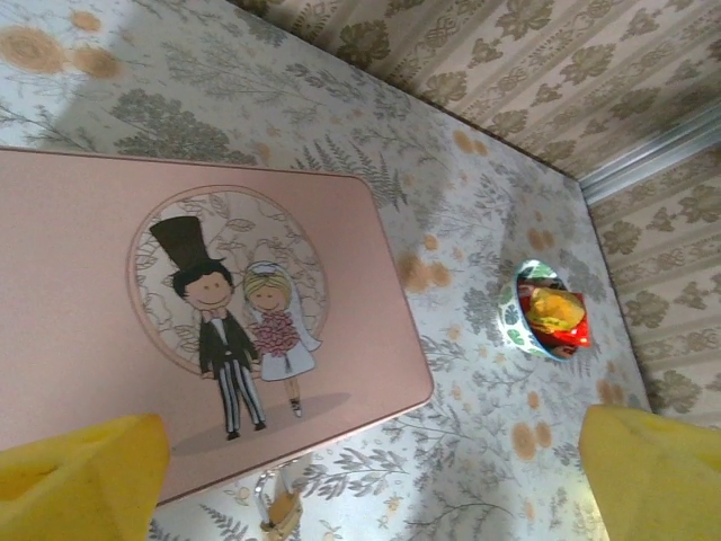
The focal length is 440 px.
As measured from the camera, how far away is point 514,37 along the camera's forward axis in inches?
21.54

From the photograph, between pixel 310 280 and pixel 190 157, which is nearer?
pixel 310 280

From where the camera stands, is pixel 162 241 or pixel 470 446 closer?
pixel 162 241

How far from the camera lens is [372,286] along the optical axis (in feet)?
1.02

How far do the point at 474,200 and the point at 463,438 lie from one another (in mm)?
317

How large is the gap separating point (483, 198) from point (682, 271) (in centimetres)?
39.9

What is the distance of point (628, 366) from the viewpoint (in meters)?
0.69

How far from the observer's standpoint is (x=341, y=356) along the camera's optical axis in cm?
27.3

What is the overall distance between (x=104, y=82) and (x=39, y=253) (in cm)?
20.5

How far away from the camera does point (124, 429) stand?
8.2 cm

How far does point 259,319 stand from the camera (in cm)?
25.0

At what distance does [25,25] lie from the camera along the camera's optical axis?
0.32 metres

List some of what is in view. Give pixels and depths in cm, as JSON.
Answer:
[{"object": "padlock", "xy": [279, 513], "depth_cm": 27.8}]

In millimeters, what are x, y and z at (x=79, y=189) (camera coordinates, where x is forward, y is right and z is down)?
(216, -142, -40)

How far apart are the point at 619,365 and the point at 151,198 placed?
0.69m

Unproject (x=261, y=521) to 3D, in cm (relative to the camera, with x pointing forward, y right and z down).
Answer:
(27.4, -6.5, 15.8)

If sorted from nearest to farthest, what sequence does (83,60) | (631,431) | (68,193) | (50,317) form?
1. (631,431)
2. (50,317)
3. (68,193)
4. (83,60)

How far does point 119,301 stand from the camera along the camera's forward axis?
20.9 cm
